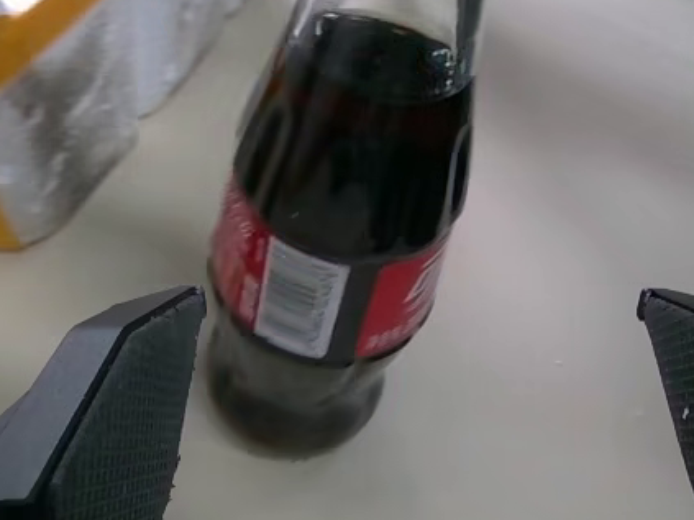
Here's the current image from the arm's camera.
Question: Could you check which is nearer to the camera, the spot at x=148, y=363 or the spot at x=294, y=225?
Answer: the spot at x=148, y=363

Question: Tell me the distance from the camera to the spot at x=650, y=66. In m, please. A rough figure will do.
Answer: 0.37 meters

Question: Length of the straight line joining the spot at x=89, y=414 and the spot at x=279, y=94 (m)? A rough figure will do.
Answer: 0.08 meters

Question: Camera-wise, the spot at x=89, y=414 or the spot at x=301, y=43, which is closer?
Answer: the spot at x=89, y=414

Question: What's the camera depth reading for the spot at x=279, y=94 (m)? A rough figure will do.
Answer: 0.12 meters

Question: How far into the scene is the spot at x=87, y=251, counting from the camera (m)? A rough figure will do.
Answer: 0.23 meters

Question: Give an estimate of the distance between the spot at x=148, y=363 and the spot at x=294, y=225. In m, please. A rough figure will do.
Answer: 0.05 meters

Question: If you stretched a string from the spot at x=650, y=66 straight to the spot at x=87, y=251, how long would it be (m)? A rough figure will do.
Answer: 0.32 meters

